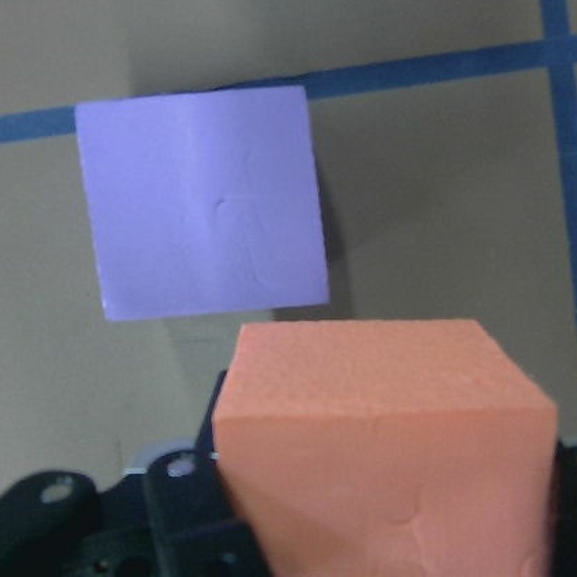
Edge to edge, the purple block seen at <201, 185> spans 6 centimetres.
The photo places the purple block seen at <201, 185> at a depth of 17 centimetres.
